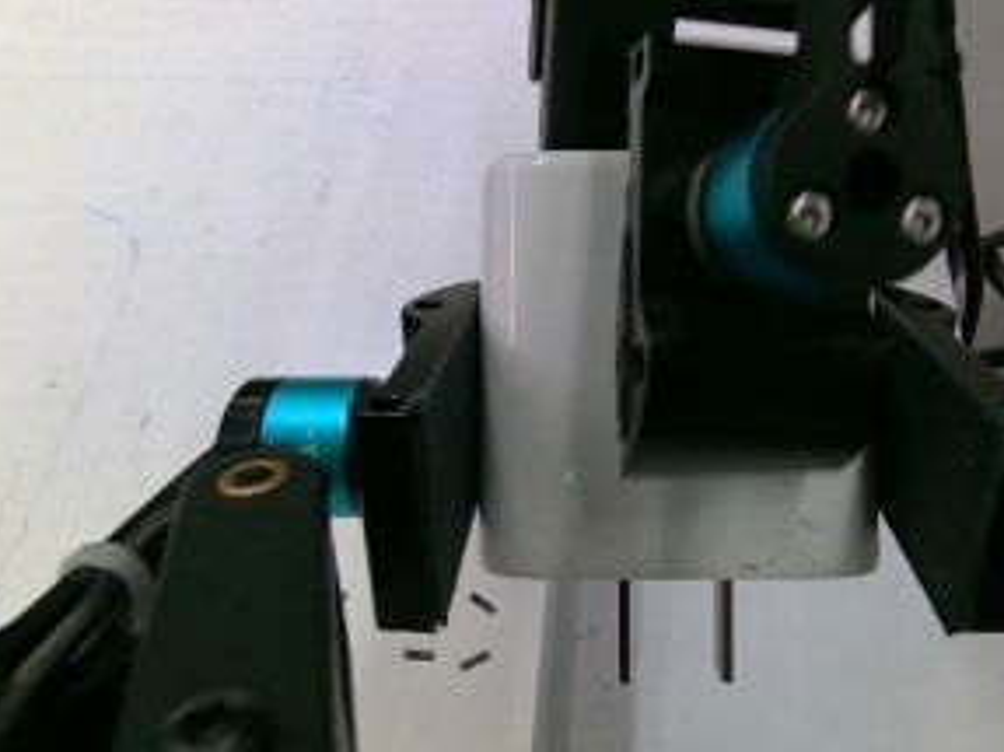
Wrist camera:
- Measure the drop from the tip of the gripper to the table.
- 5.1 inches
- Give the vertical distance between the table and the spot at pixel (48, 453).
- 0.0 inches
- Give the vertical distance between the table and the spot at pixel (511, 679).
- 1.1 inches
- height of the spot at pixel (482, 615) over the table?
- 1.1 inches
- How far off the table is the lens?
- 9.2 inches
